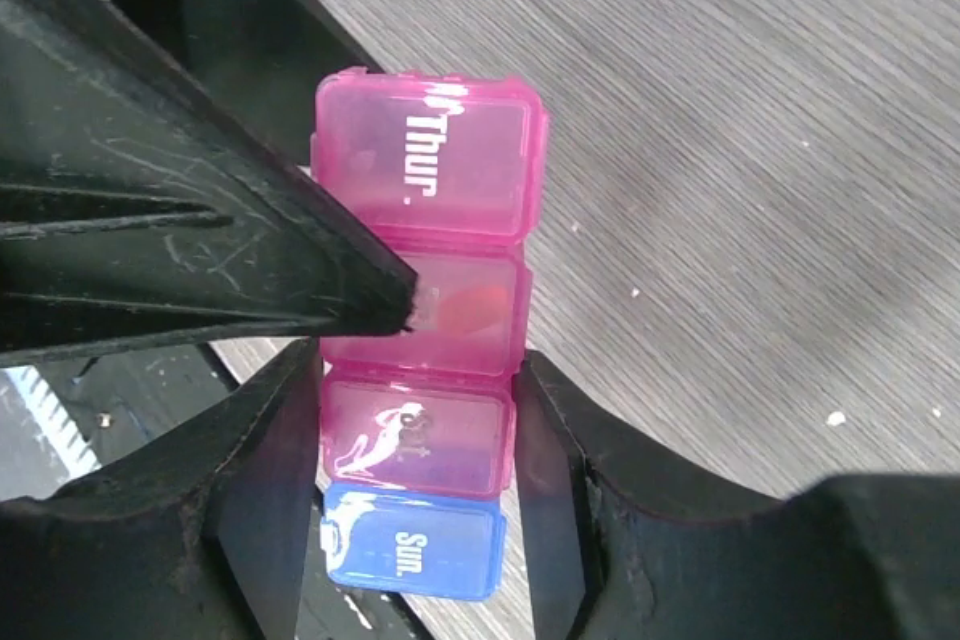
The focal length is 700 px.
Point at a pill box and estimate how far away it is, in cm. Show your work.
Position in the image: (407, 542)
Endpoints: (321, 532), (502, 553)
Span in the image = √((502 - 321)² + (553 - 532)²) = 182 px
True span ≈ 3.8 cm
Distance = focal length · true span / span in the image = 700 · 3.8 / 182 = 14.6 cm
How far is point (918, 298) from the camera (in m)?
0.228
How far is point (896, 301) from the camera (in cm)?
23.1
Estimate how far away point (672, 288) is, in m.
0.261
